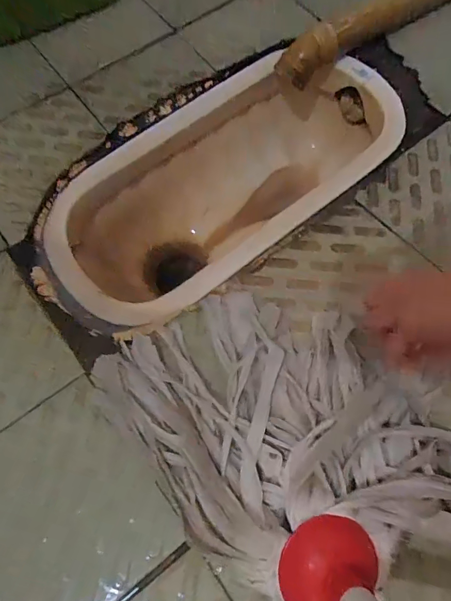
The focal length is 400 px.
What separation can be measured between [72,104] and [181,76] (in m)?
0.17

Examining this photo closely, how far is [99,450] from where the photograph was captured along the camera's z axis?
396 millimetres

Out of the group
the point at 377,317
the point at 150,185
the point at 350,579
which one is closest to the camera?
the point at 350,579

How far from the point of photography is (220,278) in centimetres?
51.5

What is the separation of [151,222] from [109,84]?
20.6cm

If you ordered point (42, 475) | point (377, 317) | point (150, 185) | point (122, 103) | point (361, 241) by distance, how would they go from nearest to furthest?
point (42, 475) < point (377, 317) < point (361, 241) < point (122, 103) < point (150, 185)

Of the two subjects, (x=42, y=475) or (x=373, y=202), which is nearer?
(x=42, y=475)

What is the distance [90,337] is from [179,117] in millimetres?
355

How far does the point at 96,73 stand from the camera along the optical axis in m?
0.59

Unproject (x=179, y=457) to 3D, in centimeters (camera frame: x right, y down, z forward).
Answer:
(-4.3, 14.6, 37.2)

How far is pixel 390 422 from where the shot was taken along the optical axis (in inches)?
15.06

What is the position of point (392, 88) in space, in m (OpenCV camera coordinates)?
(0.241, -0.306, 0.580)

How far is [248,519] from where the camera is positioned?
328 mm

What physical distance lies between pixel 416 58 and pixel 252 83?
24.9 centimetres

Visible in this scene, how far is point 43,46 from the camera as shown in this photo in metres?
0.60

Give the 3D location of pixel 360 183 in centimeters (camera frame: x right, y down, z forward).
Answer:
(17.6, -15.3, 52.4)

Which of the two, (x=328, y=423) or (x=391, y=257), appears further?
(x=391, y=257)

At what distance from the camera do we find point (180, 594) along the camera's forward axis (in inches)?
13.83

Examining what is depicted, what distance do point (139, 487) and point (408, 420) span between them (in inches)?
10.40

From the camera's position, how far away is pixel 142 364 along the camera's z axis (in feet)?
1.37

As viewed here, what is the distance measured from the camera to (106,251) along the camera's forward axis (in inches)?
23.80

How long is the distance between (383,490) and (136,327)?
0.982ft

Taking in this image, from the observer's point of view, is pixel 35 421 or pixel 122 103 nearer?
pixel 35 421
